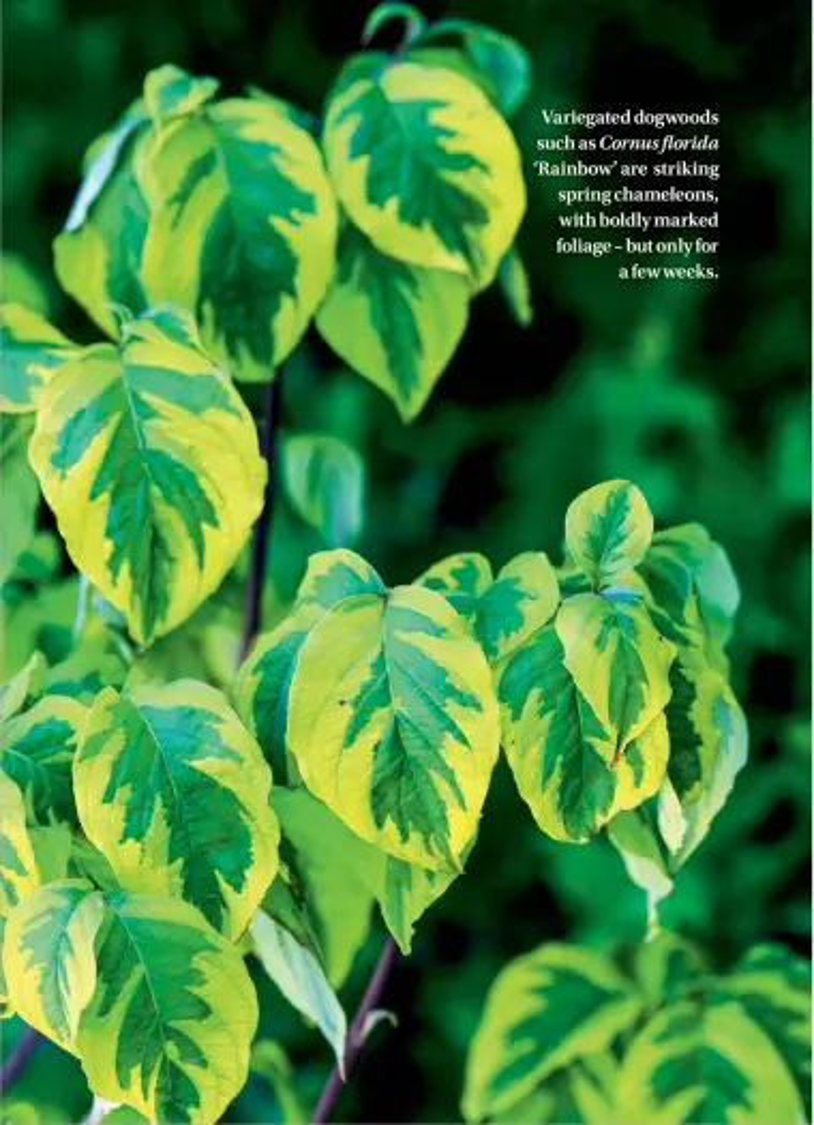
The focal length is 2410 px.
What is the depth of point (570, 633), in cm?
61.4
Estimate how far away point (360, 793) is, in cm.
61.5
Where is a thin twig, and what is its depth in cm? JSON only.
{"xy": [262, 519], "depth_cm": 76.1}
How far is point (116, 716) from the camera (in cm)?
62.6
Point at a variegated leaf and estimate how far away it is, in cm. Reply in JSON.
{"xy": [151, 470], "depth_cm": 65.5}
